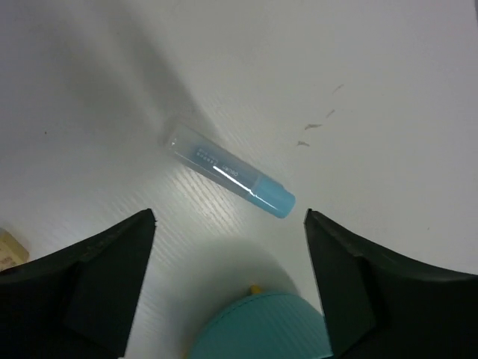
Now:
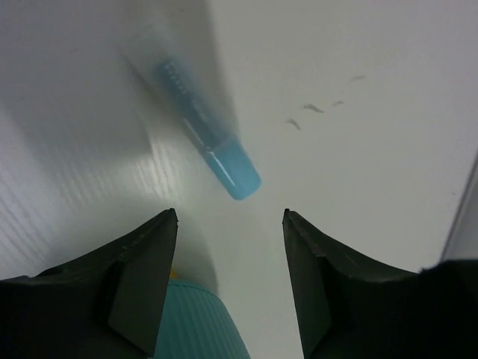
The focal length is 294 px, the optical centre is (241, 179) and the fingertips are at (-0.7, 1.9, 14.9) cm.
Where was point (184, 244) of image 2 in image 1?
[259, 265]
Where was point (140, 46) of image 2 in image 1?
[177, 148]
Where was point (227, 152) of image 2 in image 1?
[261, 187]
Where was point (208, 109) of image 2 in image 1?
[236, 166]
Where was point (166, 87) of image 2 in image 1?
[203, 165]
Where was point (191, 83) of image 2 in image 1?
[218, 156]
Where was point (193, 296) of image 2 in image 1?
[279, 301]
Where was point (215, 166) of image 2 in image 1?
[256, 200]
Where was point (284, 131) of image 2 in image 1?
[298, 152]
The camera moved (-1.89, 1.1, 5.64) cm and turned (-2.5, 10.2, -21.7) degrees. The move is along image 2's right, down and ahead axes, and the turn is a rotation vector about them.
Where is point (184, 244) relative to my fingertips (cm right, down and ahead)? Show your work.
Same point in image 1: (259, 265)
Lens distortion: small
Without the rotation = (259, 265) rotated by (2.5, -10.2, 21.7) degrees = (177, 243)
Parallax in x = 177 − 184 = -7 px, too small to triangulate
Estimated depth ≈ 22.0 cm
Right of the camera = (x − centre x) × depth / focal length = (184 − 241) × 22.0 / 294 = -4.3 cm
Down from the camera = (y − centre y) × depth / focal length = (244 − 179) × 22.0 / 294 = 4.9 cm
From the fingertips = (right, down, depth) − fingertips = (-4.3, 4.9, 22.0) − (-0.7, 1.9, 14.9) = (-3.6, 3.0, 7.1) cm
Between the fingers? no
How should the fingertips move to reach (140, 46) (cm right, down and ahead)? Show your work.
Same point in image 1: (177, 148)
Lens distortion: small
Without the rotation = (177, 148) rotated by (2.5, -10.2, 21.7) degrees = (140, 100)
Parallax in y = 100 − 46 = 54 px
Pixels from centre = 100 − 179 = -79 px
Depth = (focal length × move down − pixels from centre × move ahead) / parallax = (294 × 1.1 − (-79) × 5.64) / 54 = (323.4 − (-445.56)) / 54 = 768.96 / 54 = 14.2 cm
Right of the camera = (x − centre x) × depth / focal length = (140 − 241) × 14.2 / 294 = -4.9 cm
Down from the camera = (y − centre y) × depth / focal length = (46 − 179) × 14.2 / 294 = -6.4 cm
From the fingertips = (right, down, depth) − fingertips = (-4.9, -6.4, 14.2) − (-0.7, 1.9, 14.9) = (-4.2, -8.3, -0.7) cm
Between the fingers? no
